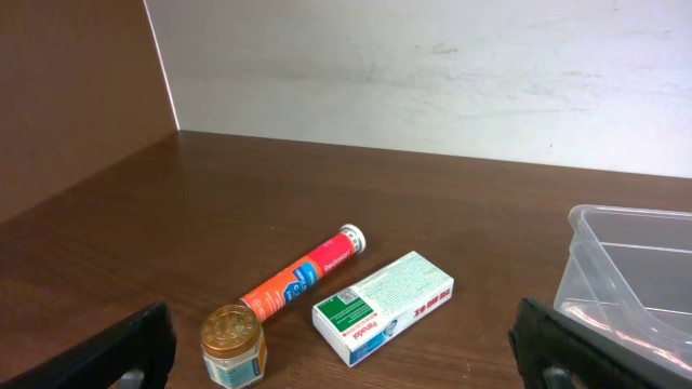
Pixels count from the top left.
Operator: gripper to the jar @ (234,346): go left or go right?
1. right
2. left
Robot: 2.
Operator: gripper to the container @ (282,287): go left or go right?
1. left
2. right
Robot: 1.
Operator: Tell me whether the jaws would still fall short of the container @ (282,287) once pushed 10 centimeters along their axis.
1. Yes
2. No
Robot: 1.
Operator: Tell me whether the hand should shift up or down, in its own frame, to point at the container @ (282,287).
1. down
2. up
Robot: 1.
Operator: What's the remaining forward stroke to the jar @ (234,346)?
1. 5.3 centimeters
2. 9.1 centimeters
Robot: 2.
